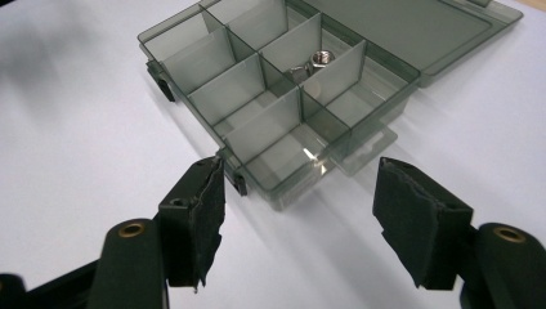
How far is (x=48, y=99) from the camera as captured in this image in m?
0.295

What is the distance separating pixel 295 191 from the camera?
0.597 feet

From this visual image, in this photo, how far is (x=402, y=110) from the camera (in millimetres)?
208

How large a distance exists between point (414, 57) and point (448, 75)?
0.103 feet

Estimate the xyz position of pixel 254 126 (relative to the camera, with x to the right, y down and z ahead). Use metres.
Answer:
(-0.012, -0.019, 0.190)

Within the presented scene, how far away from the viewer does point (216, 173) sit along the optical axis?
0.089 m

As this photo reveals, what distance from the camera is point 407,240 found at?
80 millimetres

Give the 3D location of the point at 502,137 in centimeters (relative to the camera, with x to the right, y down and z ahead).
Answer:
(16.2, -1.2, 19.5)

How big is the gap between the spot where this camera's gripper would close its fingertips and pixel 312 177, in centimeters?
7.2

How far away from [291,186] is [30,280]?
202 millimetres

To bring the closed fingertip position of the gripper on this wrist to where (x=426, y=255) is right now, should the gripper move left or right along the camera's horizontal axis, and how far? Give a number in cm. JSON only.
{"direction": "right", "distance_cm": 3.1}

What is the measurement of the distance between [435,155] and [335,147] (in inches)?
3.33

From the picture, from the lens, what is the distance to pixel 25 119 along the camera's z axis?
286 mm

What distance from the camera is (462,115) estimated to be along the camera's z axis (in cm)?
20.9

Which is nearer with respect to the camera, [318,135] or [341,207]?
[341,207]

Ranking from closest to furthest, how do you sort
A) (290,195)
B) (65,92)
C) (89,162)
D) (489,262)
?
(489,262) < (290,195) < (89,162) < (65,92)

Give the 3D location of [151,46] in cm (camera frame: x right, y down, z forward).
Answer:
(-11.0, -9.7, 25.2)

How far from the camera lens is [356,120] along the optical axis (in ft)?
0.725

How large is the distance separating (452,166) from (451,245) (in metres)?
0.148

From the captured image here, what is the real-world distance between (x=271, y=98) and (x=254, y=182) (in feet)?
0.334

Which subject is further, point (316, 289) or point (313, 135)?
point (313, 135)

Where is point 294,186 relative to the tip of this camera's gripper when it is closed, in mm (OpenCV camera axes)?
(4, 12, 56)

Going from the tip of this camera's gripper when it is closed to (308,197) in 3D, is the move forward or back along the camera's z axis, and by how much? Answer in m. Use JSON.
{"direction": "forward", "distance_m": 0.084}

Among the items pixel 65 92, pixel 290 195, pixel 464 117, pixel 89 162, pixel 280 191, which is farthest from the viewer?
pixel 65 92

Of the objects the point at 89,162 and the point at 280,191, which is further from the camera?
the point at 89,162

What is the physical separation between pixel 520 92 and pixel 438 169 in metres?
0.095

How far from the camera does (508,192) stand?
17.8 cm
